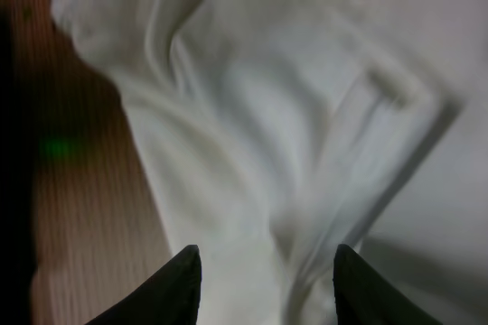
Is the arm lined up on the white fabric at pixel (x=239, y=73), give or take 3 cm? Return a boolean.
false
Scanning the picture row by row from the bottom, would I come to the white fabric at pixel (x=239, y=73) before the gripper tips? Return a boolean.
False.
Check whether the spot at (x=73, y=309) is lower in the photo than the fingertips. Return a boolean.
True.
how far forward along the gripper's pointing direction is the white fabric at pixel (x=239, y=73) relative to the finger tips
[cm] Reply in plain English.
The axial distance from the jaws to the white fabric at pixel (x=239, y=73) is 6.8 cm.
